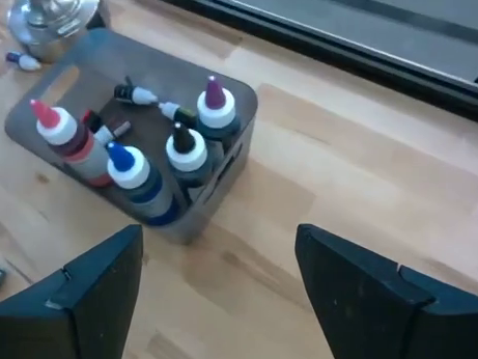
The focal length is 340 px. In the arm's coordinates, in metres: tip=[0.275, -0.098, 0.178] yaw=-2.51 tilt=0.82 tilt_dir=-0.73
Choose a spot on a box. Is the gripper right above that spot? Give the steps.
Box: pixel (241, 104)
Spot straight below the gripper: (258, 303)
Offset right in the picture ~ 0.001 m
Offset up in the picture ~ 0.138 m
Picture right, in the arm's axes = (cos(yaw), sin(yaw)) = (cos(-2.51), sin(-2.51)) = (-0.807, -0.590)
Picture up, in the arm's axes = (-sin(yaw), cos(yaw)) = (0.590, -0.807)
Move = offset right * picture right + offset up * picture up = 0.001 * (-0.807, -0.590) + 0.138 * (0.590, -0.807) = (0.081, -0.112) m
Goal = tip + move = (0.275, -0.098) + (0.081, -0.112) = (0.356, -0.210) m
Distance to move = sqrt(0.081**2 + (-0.112)**2) = 0.138 m
Lined up (within 0.02 m)? 0.138 >= 0.02, so no
